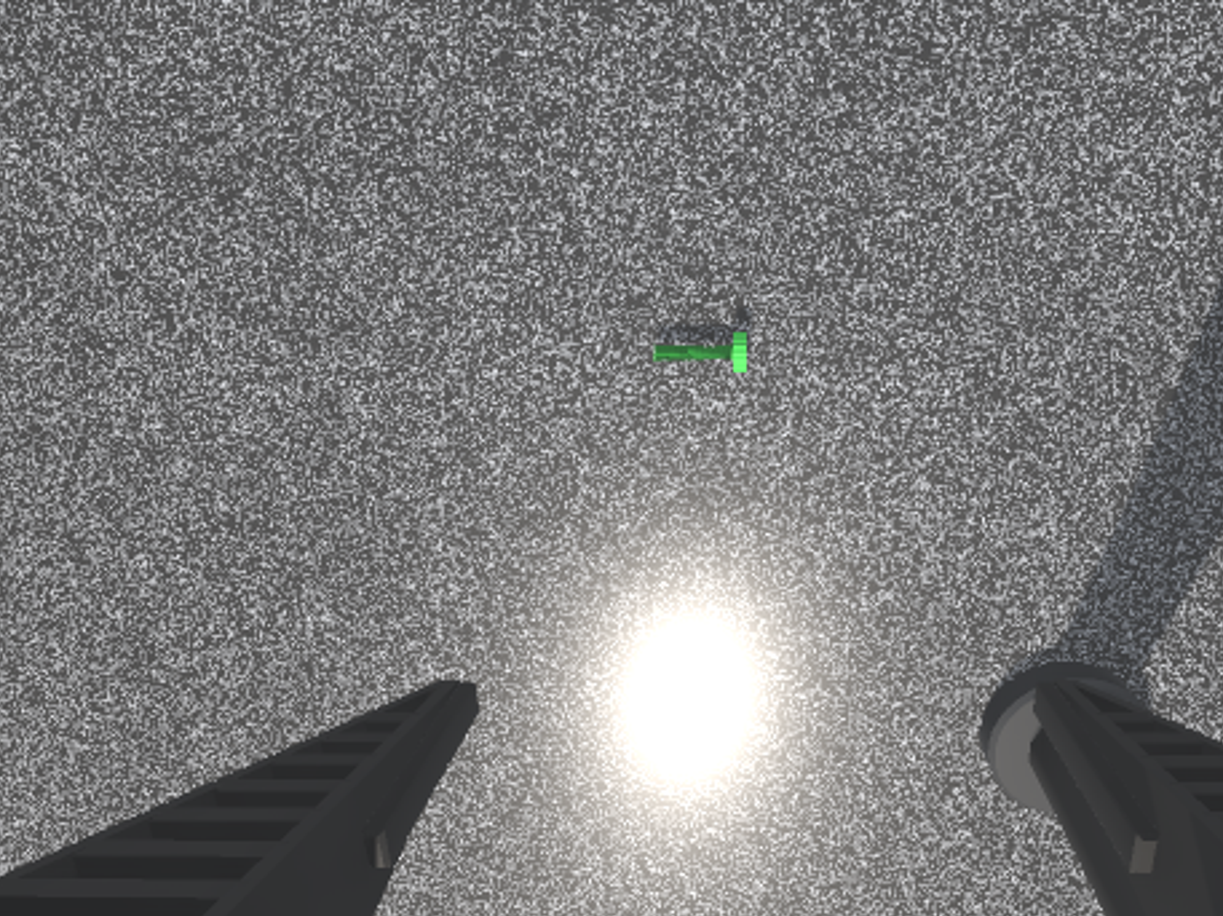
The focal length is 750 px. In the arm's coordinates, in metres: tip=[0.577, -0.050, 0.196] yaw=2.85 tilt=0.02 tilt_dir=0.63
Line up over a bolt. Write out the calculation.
Bolt: at (707, 352)
Spot straight below the gripper: (757, 360)
Offset right in the picture ≈ -0.023 m
Offset up in the picture ≈ 0.007 m
Picture right, in the arm's axes = (cos(yaw), sin(yaw)) = (cos(2.85), sin(2.85)) = (-0.958, 0.287)
Picture up, in the arm's axes = (-sin(yaw), cos(yaw)) = (-0.287, -0.958)
Move = offset right * picture right + offset up * picture up = -0.023 * (-0.958, 0.287) + 0.007 * (-0.287, -0.958) = (0.020, -0.013) m
Target = tip + move = (0.577, -0.050) + (0.020, -0.013) = (0.597, -0.063) m
Distance to move = sqrt(0.020^2 + (-0.013)^2) = 0.024 m
Lined up before the move (within 0.02 m)? 0.024 >= 0.02, so no
